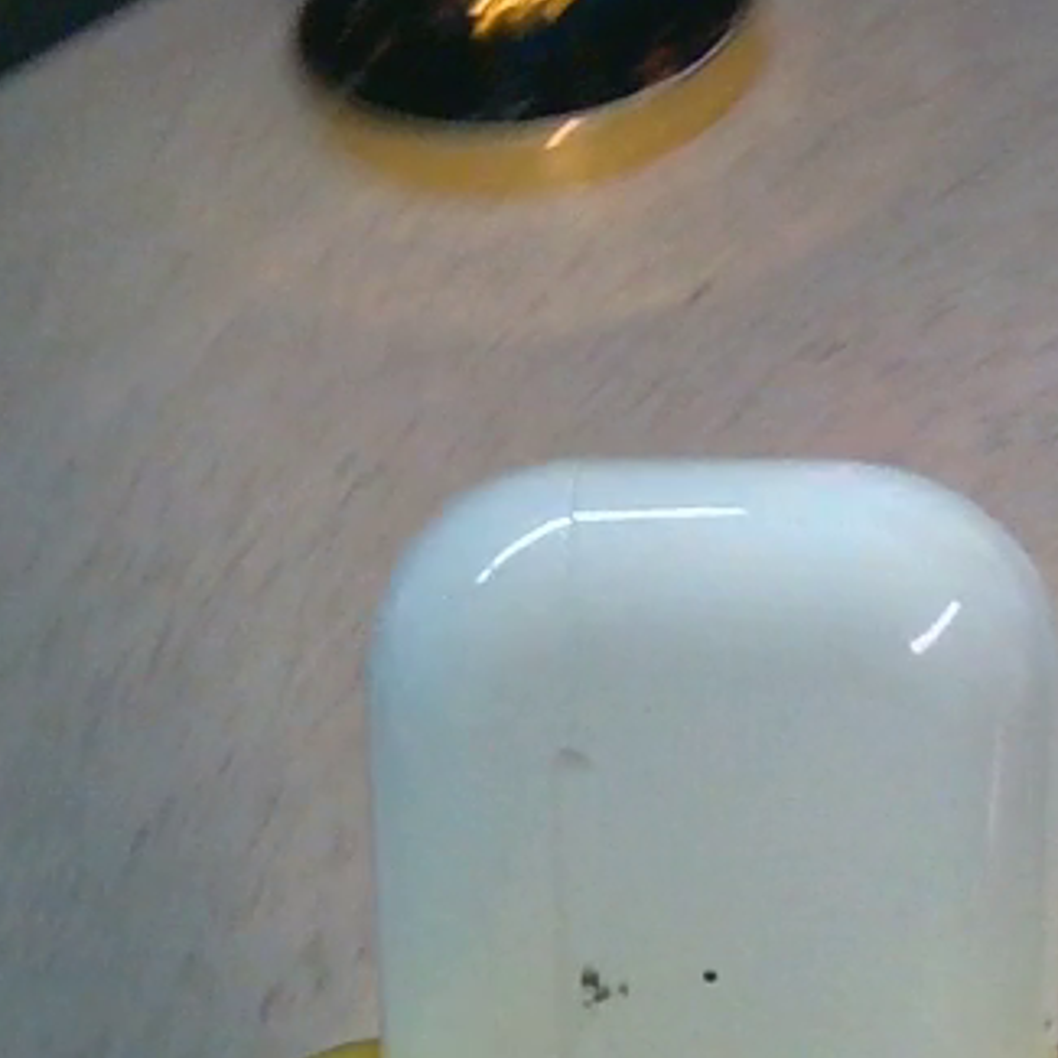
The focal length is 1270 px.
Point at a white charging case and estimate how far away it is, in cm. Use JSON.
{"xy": [714, 721], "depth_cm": 7.1}
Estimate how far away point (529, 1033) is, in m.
0.074
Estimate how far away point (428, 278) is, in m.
0.367
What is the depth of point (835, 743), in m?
0.072
